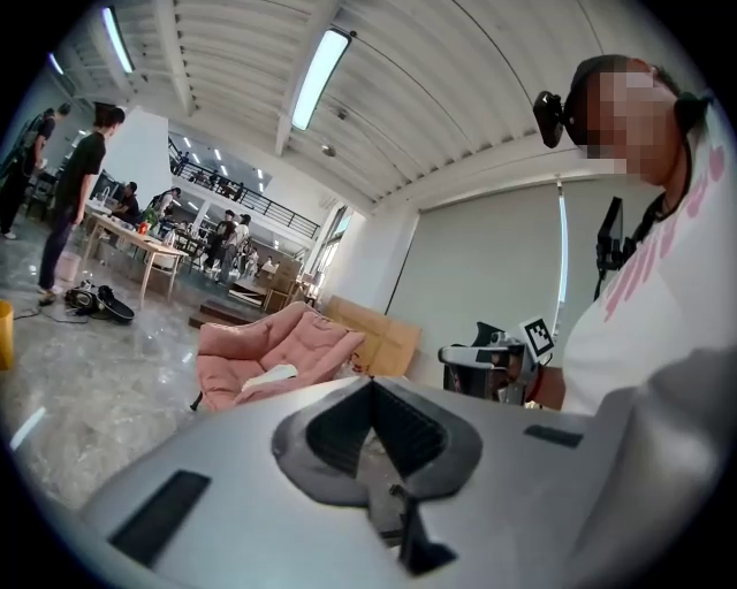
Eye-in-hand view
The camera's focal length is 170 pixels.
**Question:** The surface at 478,389 from the chair at 287,339, distance? Reply in plain English.
**Answer:** 1.062 m or so.

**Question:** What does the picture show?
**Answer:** A fisheye view past a gripper shows a pink cushioned chair, a person in a white top close by on the right, and more people in a large room.

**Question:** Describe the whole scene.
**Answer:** A large, bright room with a shiny grey floor and a white ribbed ceiling is seen through a fisheye lens. A pink cushioned chair sits beyond the gripper, with a person in a white top and dark cap on the right. People stand and sit around tables in the background, below a railed upper level.

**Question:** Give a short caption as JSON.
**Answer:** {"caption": "Fisheye view of a gripper in a busy indoor workspace"}

**Question:** Tell me if the surface at 499,323 is nearer to the camera than 0.6 m.
**Answer:** No

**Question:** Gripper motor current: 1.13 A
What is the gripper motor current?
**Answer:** The gripper motor current is 1.13 A.

